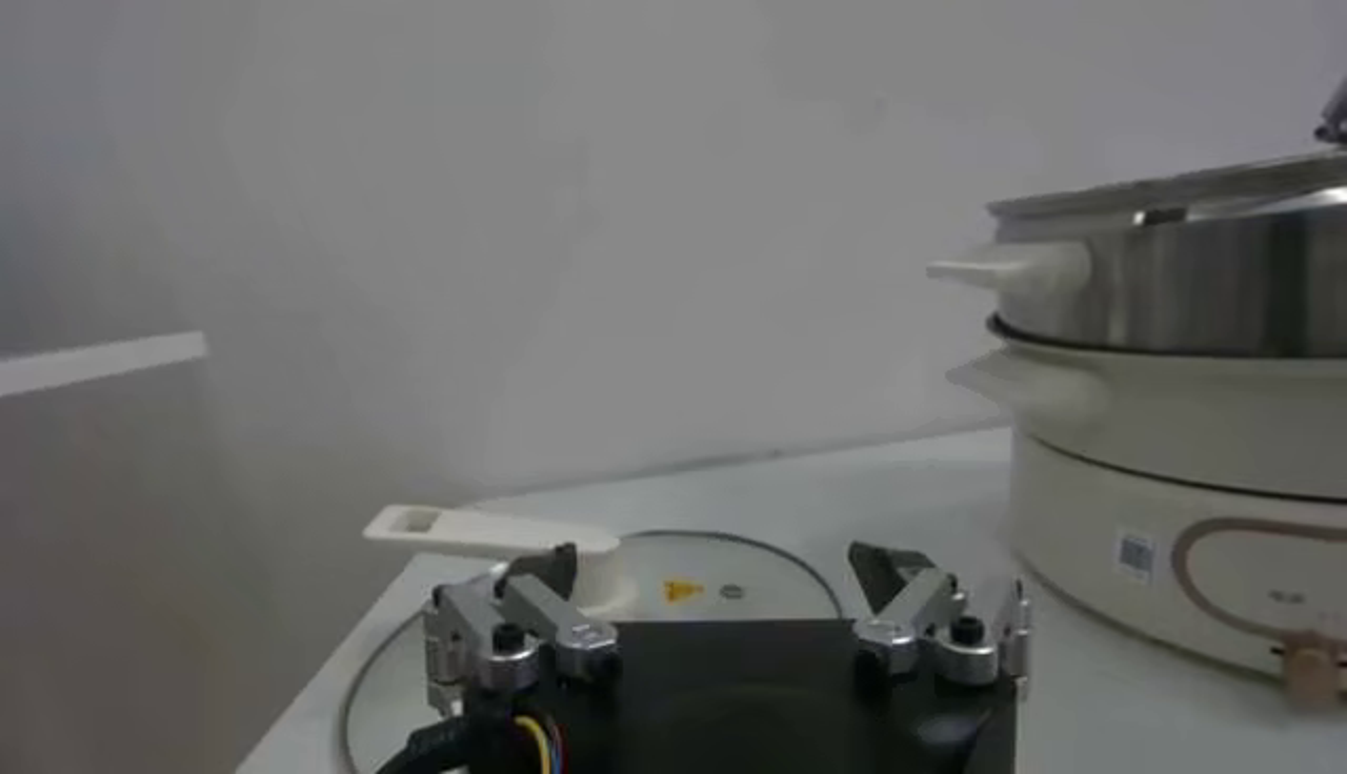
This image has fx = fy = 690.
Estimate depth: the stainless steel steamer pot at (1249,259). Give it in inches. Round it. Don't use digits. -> ten inches
